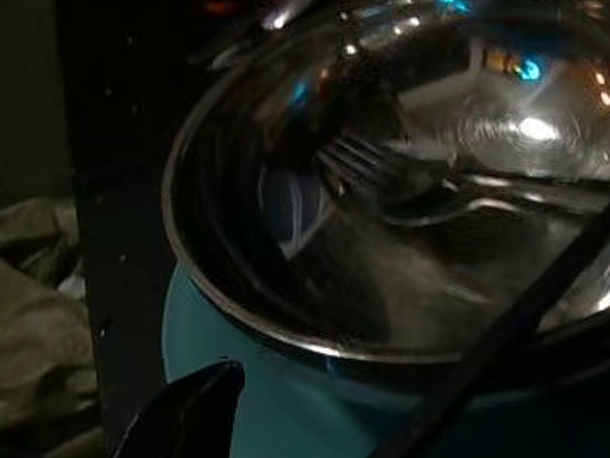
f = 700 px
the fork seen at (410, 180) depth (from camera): 228 millimeters.
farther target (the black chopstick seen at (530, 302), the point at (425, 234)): The point at (425, 234).
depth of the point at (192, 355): 237 millimeters.
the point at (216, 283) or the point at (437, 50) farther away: The point at (437, 50).
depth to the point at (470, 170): 224 millimeters.
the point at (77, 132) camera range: 393 millimeters.
